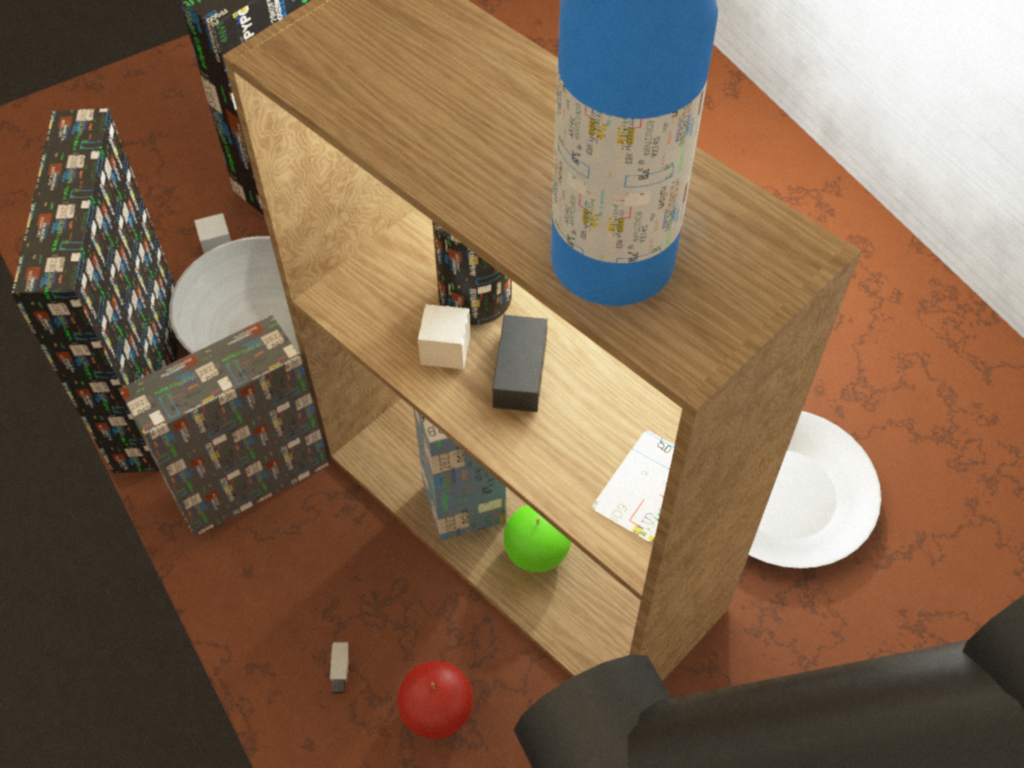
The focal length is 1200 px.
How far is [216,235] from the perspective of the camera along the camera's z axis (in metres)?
1.417

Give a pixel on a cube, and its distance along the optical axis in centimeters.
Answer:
[444, 336], 98.5 centimeters

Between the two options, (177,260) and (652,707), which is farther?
(177,260)

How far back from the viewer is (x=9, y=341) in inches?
91.31

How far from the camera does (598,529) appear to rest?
928 millimetres

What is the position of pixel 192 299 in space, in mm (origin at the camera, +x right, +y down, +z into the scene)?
(-364, -96, 1362)

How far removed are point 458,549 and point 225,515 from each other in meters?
0.245

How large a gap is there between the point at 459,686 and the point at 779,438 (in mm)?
397

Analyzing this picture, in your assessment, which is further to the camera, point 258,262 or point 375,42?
point 258,262

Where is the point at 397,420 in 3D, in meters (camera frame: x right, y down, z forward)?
(-0.125, 0.040, 1.302)

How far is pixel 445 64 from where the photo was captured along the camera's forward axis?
82.6 centimetres

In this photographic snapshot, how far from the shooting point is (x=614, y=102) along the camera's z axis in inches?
22.76

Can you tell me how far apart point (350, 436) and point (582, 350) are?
14.16 inches

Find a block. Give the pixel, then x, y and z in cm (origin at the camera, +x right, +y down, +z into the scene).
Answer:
(212,232), at (-35.5, -18.0, 141.9)

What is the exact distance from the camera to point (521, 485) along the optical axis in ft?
3.116

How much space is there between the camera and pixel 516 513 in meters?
1.181

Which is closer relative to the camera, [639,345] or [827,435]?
[639,345]

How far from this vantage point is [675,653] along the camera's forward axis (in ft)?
3.642

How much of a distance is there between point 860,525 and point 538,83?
24.89 inches
